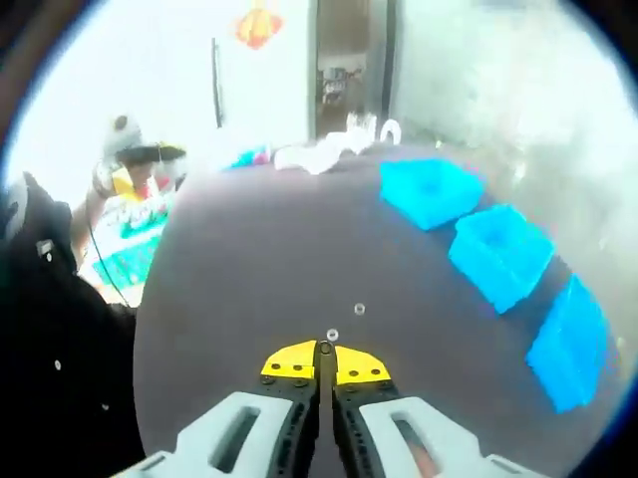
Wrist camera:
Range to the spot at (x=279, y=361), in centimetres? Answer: about 8.0 centimetres
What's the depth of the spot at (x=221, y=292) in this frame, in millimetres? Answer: about 200 millimetres
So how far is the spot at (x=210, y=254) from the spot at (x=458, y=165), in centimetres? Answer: about 62.5 centimetres
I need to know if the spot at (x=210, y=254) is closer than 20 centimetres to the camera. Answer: no
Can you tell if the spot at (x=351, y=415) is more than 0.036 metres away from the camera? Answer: yes
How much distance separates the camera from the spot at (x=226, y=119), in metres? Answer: about 1.251 metres
